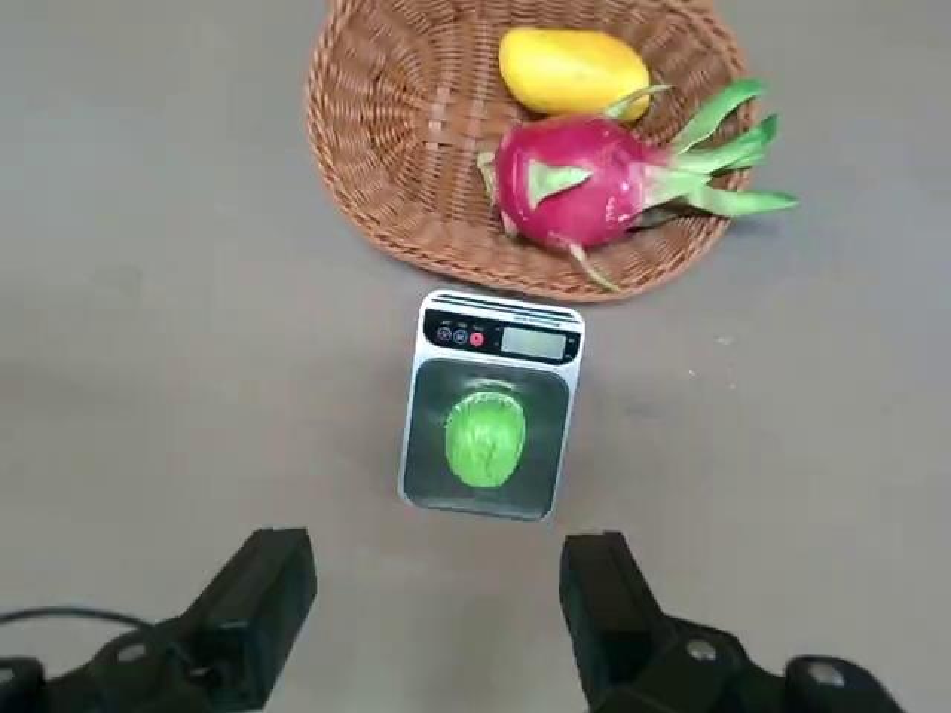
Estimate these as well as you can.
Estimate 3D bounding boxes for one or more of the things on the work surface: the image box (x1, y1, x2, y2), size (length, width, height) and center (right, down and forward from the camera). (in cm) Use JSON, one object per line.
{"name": "digital kitchen scale", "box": [400, 290, 585, 520], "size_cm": [19.9, 14.6, 10.3], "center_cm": [1.2, 5.3, 49.0]}

